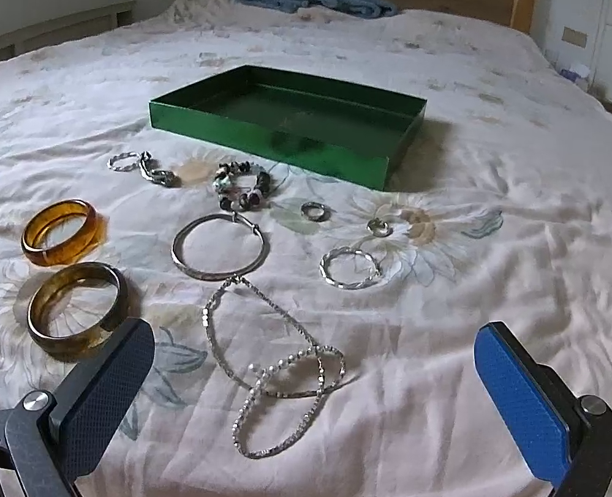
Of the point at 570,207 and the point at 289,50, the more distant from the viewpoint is the point at 289,50.
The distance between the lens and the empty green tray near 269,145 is 37.1 cm.
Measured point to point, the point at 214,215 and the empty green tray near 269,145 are 11.1 cm apart.
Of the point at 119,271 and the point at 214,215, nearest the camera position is the point at 119,271.
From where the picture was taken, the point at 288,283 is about 24.7 cm away.
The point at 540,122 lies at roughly 55.0 cm from the camera.
